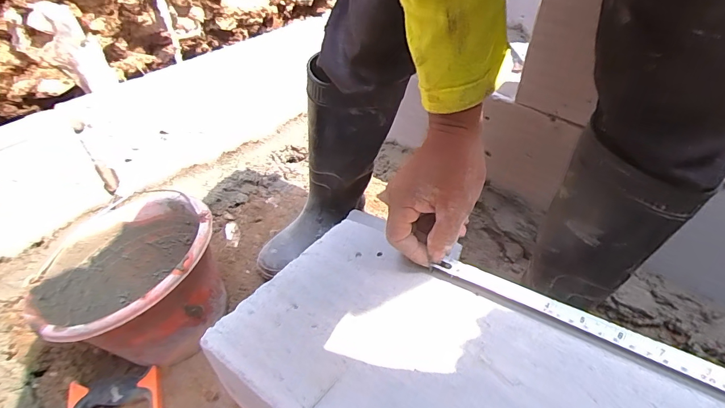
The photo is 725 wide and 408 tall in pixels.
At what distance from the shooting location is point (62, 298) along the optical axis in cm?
56.8

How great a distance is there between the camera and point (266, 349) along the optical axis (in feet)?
1.070

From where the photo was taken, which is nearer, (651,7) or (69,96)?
(651,7)

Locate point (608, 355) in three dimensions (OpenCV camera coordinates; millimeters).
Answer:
(176, 108, 287)

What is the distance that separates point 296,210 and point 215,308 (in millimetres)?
342

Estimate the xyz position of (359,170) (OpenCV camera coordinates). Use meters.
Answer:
(-0.004, -0.053, 0.643)

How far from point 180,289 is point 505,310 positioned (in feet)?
1.254

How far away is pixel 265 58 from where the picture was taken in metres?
1.011

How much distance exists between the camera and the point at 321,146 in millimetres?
607

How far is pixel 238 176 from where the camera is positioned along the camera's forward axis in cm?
91.6

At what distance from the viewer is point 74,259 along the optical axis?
23.67 inches

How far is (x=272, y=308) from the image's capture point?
1.185 feet

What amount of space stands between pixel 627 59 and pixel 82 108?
2.673 ft

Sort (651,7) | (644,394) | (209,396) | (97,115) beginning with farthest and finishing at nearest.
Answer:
(97,115)
(209,396)
(651,7)
(644,394)

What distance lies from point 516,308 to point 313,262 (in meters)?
0.193

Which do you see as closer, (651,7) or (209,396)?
(651,7)

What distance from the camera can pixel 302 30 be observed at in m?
1.078

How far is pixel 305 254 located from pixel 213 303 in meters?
0.263

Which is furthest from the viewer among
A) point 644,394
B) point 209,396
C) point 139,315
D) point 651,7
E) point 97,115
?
point 97,115

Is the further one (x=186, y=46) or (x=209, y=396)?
(x=186, y=46)

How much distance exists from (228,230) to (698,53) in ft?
2.525

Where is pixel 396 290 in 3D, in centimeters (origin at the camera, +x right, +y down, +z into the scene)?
(3.0, 7.7, 36.1)

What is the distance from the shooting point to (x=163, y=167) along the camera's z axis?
32.23 inches
